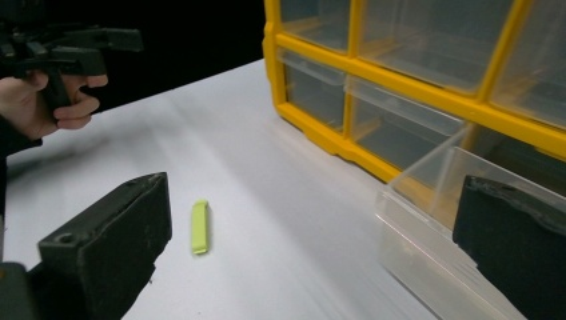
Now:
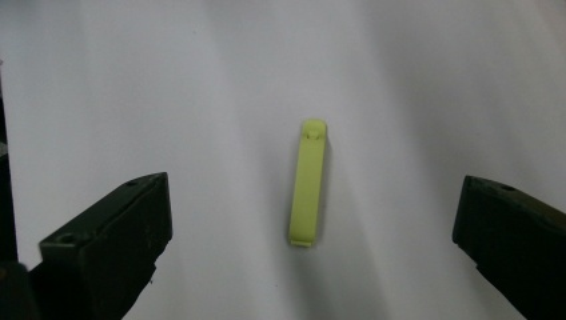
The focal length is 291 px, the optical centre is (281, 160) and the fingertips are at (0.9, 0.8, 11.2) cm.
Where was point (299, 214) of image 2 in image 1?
[196, 237]
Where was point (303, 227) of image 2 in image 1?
[199, 242]
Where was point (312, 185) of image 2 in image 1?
[200, 222]
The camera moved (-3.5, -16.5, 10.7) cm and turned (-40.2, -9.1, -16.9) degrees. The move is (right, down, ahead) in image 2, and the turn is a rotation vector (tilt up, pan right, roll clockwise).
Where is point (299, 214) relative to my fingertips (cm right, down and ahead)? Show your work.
In image 1: (196, 237)
Lens distortion: small
Corrected for the turn = (196, 237) rotated by (40.2, 9.1, 16.9) degrees = (253, 2)
Shift in y = 2 - 214 = -212 px
Pixels from centre = 2 - 160 = -158 px
Depth = (focal length × move down - pixels from centre × move ahead) / shift = (291 × (-16.5) - (-158) × 10.7) / (-212) = (-4801.5 - (-1690.6)) / (-212) = -3110.9 / (-212) = 14.7 cm
Right of the camera = (x - centre x) × depth / focal length = (299 - 281) × 14.7 / 291 = 0.9 cm
Down from the camera = (y - centre y) × depth / focal length = (214 - 160) × 14.7 / 291 = 2.7 cm
From the fingertips = (right, down, depth) - fingertips = (0.9, 2.7, 14.7) - (0.9, 0.8, 11.2) = (0.0, 1.9, 3.5) cm
If I closed now, would that point be between the fingertips? no
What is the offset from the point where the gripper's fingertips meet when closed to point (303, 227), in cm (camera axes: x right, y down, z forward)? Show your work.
In image 1: (199, 242)
Lens distortion: small
Corrected for the turn = (199, 242) rotated by (40.2, 9.1, 16.9) degrees = (255, 8)
Shift in y = 8 - 227 = -219 px
Pixels from centre = 8 - 160 = -152 px
Depth = (focal length × move down - pixels from centre × move ahead) / shift = (291 × (-16.5) - (-152) × 10.7) / (-219) = (-4801.5 - (-1626.4)) / (-219) = -3175.1 / (-219) = 14.5 cm
Right of the camera = (x - centre x) × depth / focal length = (303 - 281) × 14.5 / 291 = 1.1 cm
Down from the camera = (y - centre y) × depth / focal length = (227 - 160) × 14.5 / 291 = 3.3 cm
From the fingertips = (right, down, depth) - fingertips = (1.1, 3.3, 14.5) - (0.9, 0.8, 11.2) = (0.2, 2.5, 3.3) cm
If I closed now, would that point be between the fingertips? no
